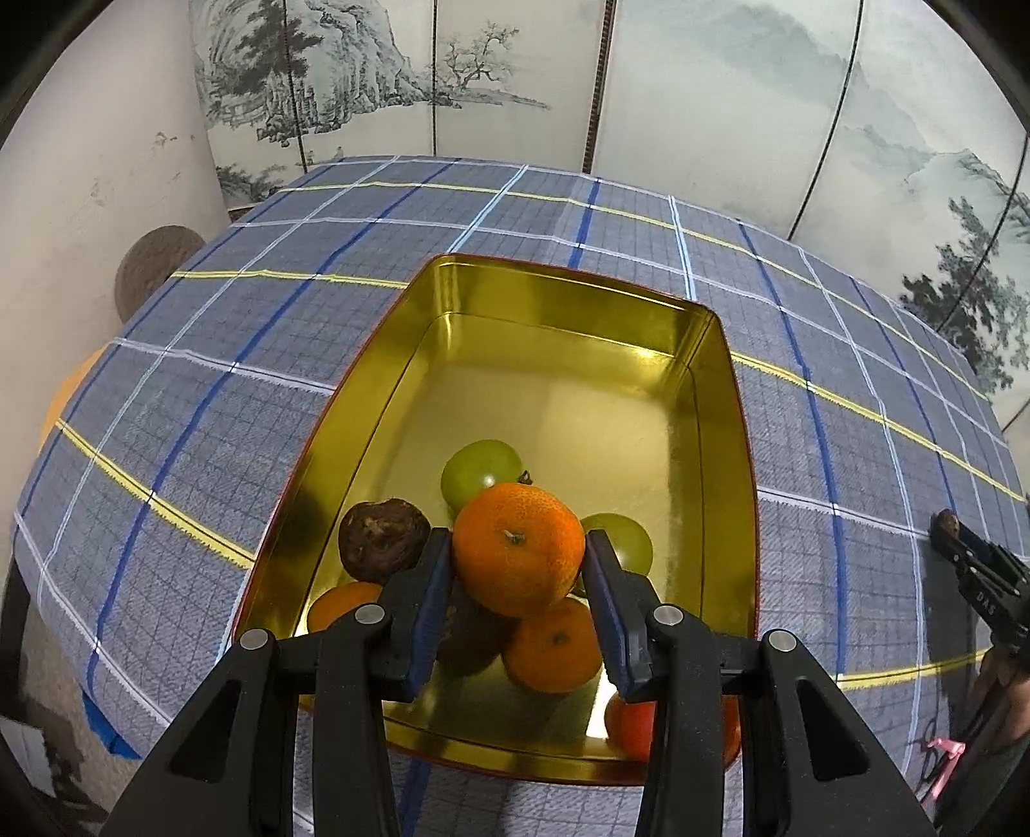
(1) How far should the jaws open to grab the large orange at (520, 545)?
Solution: approx. 3.8 cm
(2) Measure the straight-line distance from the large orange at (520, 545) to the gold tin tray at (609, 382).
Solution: approx. 15.5 cm
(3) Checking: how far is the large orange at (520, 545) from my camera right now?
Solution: approx. 10.1 cm
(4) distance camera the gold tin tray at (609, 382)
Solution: approx. 23.3 cm
